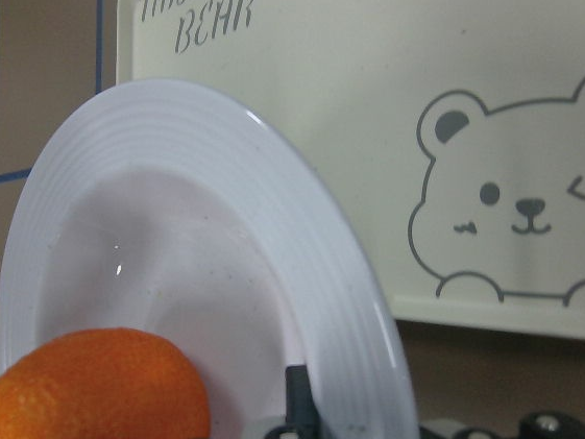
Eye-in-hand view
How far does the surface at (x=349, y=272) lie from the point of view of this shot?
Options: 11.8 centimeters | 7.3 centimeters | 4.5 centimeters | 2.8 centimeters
11.8 centimeters
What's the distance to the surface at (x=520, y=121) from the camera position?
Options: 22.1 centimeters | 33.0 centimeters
22.1 centimeters
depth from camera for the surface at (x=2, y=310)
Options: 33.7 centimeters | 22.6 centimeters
22.6 centimeters
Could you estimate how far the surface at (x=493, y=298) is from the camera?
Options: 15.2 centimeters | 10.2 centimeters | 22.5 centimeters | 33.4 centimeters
22.5 centimeters
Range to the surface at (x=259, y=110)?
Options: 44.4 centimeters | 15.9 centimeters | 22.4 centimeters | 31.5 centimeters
31.5 centimeters
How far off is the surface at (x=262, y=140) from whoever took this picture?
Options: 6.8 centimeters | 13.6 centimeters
13.6 centimeters
